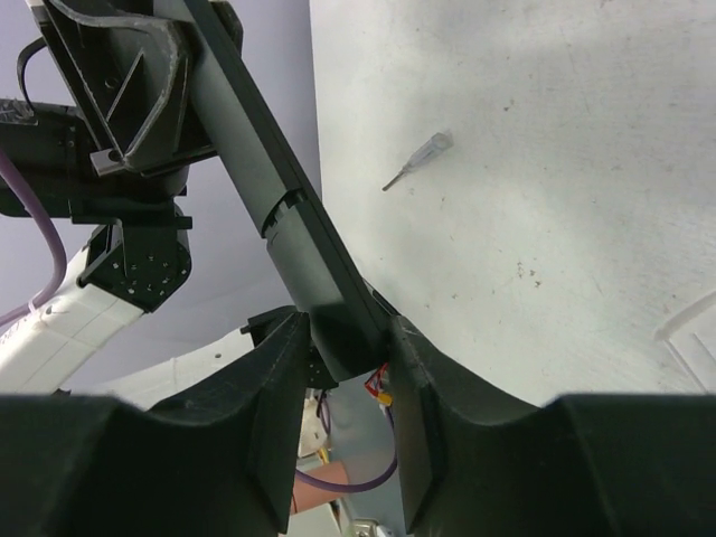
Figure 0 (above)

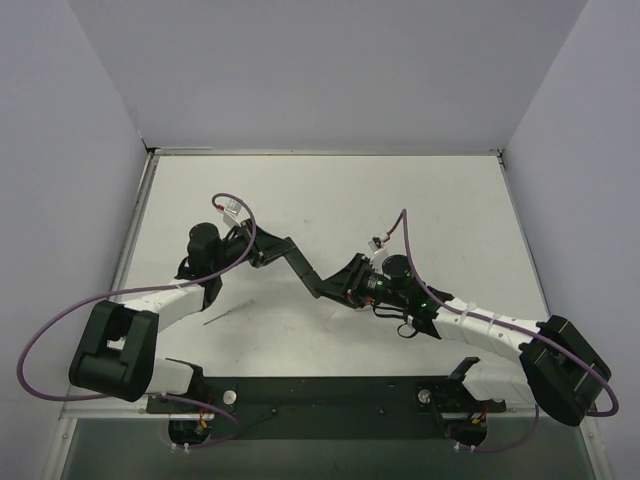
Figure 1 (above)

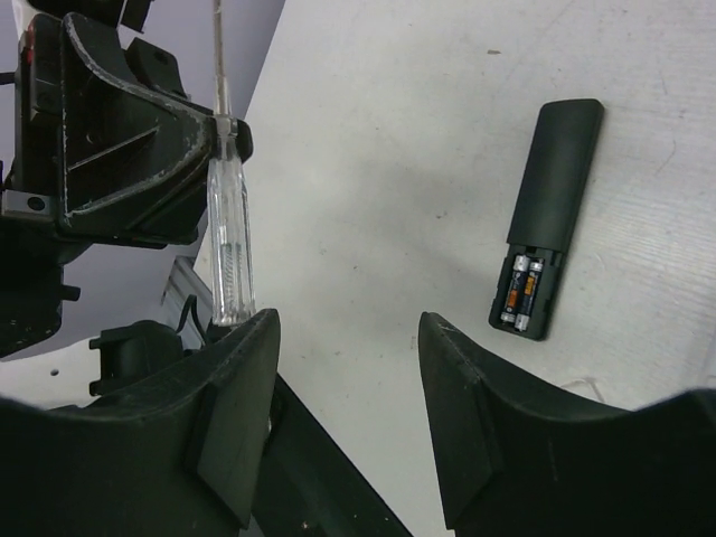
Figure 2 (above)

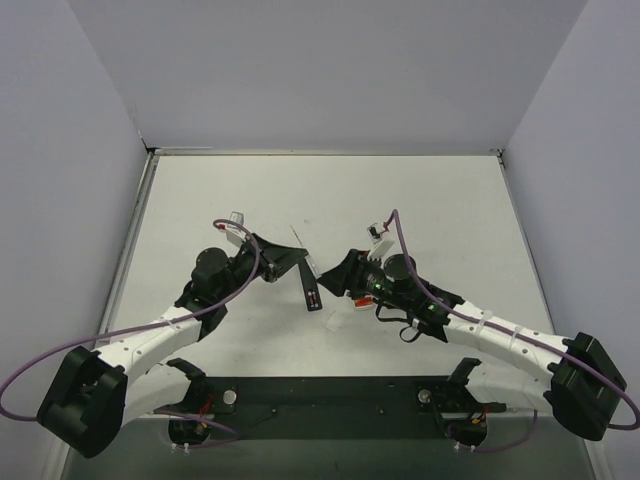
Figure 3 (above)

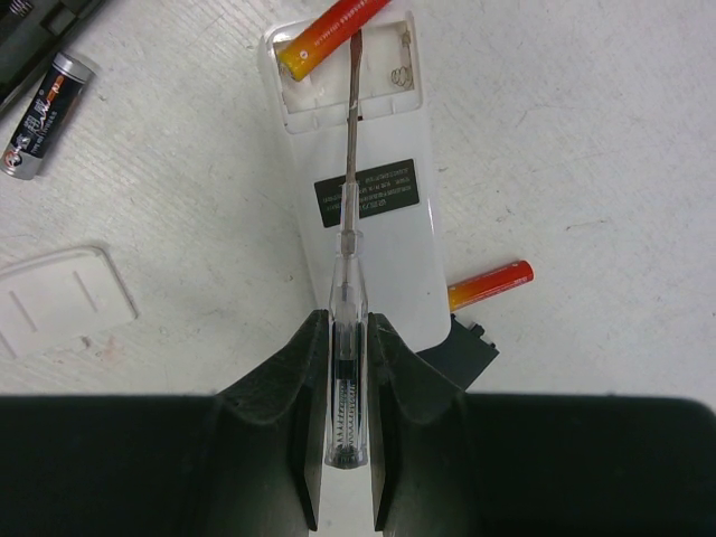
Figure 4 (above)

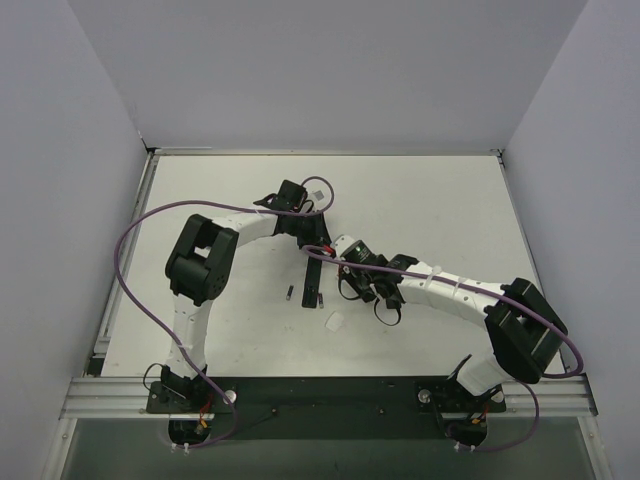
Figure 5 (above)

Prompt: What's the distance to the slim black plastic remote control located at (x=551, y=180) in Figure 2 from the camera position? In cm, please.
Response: 26.9 centimeters

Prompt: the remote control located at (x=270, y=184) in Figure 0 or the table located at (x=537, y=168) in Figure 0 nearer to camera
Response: the remote control

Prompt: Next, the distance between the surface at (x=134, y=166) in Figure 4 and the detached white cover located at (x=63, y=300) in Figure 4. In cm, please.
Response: 5.8 centimeters

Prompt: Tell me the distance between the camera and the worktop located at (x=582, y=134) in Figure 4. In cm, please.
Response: 18.8 centimeters

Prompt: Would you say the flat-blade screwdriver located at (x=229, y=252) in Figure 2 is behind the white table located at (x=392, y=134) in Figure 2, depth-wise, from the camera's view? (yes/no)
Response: no

